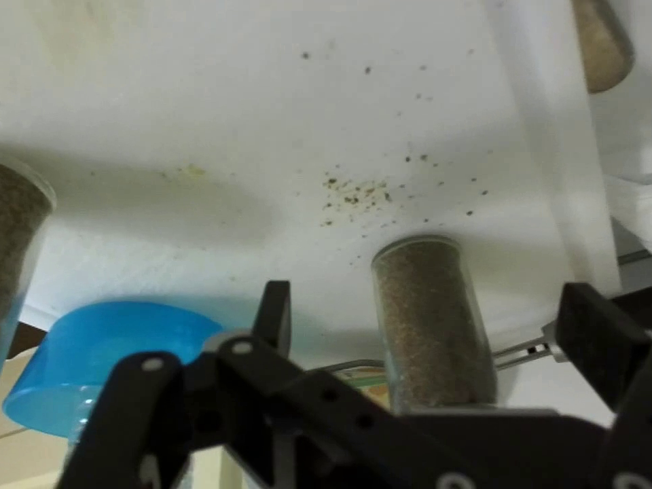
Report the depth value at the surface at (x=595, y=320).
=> 136 millimeters.
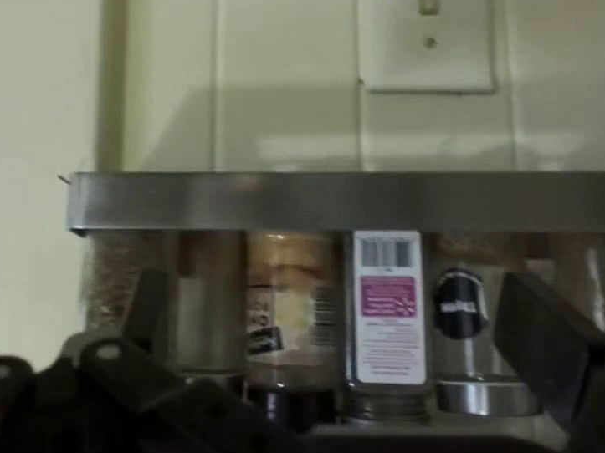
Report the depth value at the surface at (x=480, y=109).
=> 359 millimeters.
